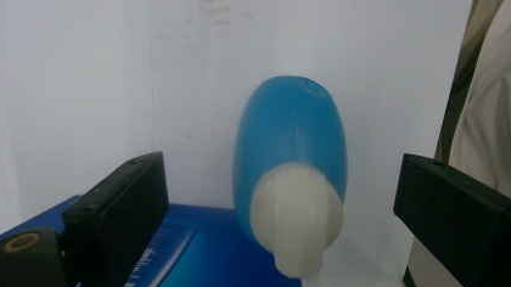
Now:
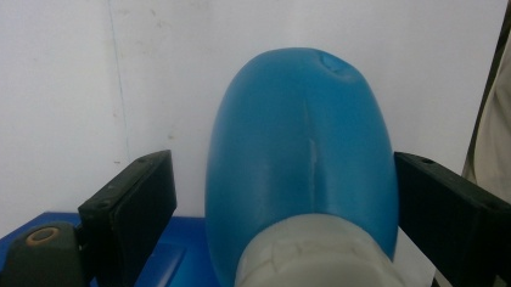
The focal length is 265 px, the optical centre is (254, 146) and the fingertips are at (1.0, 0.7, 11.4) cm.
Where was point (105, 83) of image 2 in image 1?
[140, 90]
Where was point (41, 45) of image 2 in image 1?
[93, 57]
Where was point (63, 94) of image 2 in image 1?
[105, 97]
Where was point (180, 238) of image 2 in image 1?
[191, 219]
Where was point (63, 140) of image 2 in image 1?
[99, 135]
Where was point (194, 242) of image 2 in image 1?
[203, 222]
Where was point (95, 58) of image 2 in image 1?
[134, 70]
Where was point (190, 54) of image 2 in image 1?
[211, 71]
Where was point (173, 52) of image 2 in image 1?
[198, 69]
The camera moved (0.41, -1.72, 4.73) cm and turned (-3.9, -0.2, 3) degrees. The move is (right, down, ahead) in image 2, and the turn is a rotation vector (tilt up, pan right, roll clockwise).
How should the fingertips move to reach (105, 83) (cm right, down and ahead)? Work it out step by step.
Same point in image 1: (140, 90)
Lens distortion: small
Corrected for the turn = (140, 90) rotated by (3.9, 0.2, -3) degrees = (136, 77)
Disparity in x = 136 - 105 = 31 px
Pixels from centre = 136 - 254 = -118 px
Depth = (focal length × move right - pixels from centre × move ahead) / disparity = (265 × 0.41 - (-118) × 4.73) / 31 = (108.65 - (-558.14)) / 31 = 666.79 / 31 = 21.5 cm
Right of the camera = (x - centre x) × depth / focal length = (105 - 254) × 21.5 / 265 = -12.1 cm
Down from the camera = (y - centre y) × depth / focal length = (83 - 146) × 21.5 / 265 = -5.1 cm
Offset = (right, down, depth) - fingertips = (-12.1, -5.1, 21.5) - (1.0, 0.7, 11.4) = (-13.1, -5.8, 10.1) cm
If I closed now, would that point be between the fingertips? no
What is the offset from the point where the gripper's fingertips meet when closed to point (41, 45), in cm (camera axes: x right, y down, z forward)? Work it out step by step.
Same point in image 1: (93, 57)
Lens distortion: small
Corrected for the turn = (93, 57) rotated by (3.9, 0.2, -3) degrees = (85, 45)
Disparity in x = 85 - 41 = 44 px
Pixels from centre = 85 - 254 = -169 px
Depth = (focal length × move right - pixels from centre × move ahead) / disparity = (265 × 0.41 - (-169) × 4.73) / 44 = (108.65 - (-799.37)) / 44 = 908.02 / 44 = 20.6 cm
Right of the camera ≈ -16.7 cm
Down from the camera ≈ -7.9 cm
Offset = (right, down, depth) - fingertips = (-16.7, -7.9, 20.6) - (1.0, 0.7, 11.4) = (-17.7, -8.6, 9.2) cm
If I closed now, would that point be between the fingertips? no
